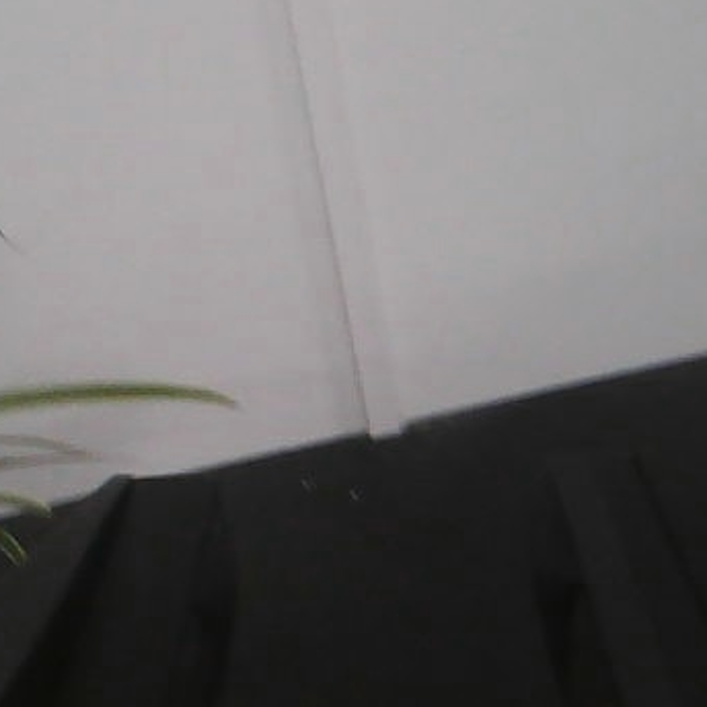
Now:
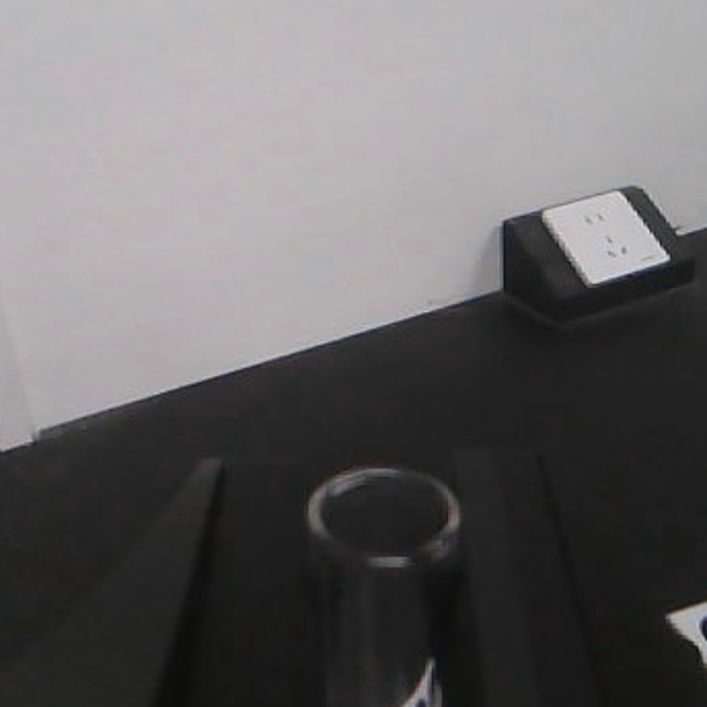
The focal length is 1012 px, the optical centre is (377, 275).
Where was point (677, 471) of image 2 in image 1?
out of view
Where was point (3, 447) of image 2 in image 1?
[374, 433]
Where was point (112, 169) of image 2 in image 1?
[489, 166]
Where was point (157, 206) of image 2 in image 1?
[531, 204]
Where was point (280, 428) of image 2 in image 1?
[652, 440]
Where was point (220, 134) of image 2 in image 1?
[599, 131]
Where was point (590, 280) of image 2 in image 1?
out of view
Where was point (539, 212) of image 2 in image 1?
out of view
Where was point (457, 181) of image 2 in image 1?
out of view
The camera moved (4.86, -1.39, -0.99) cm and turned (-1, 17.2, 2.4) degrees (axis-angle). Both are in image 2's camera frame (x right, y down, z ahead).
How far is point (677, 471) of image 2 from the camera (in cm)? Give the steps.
In image 1: out of view, so can't triangulate
Depth: about 65.5 cm
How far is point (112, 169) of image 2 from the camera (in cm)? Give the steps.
In image 1: (489, 166)
Lens distortion: small
Without the rotation = (489, 166) rotated by (1, -17.2, -2.4) degrees = (177, 148)
Disparity in x = 177 - 112 = 65 px
Pixels from centre = 177 - 377 = -200 px
Depth = (focal length * move right - pixels from centre * move ahead) / disparity = (1012 * 4.86 - (-200) * (-0.99)) / 65 = (4918.32 - 198) / 65 = 4720.32 / 65 = 72.6 cm
